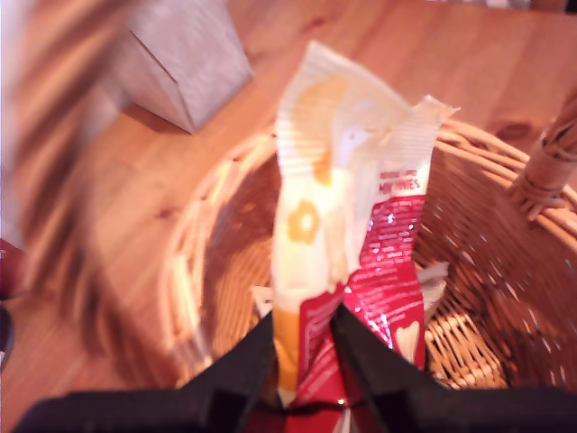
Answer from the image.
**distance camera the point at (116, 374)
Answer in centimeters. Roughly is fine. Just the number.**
30

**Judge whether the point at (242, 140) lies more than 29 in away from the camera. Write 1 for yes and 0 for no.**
0

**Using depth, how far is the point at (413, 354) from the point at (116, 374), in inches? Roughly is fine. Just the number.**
10

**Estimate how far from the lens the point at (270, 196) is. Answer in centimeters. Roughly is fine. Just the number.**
24

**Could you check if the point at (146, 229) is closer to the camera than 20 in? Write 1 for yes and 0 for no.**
1

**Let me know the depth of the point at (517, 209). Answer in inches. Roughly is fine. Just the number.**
7

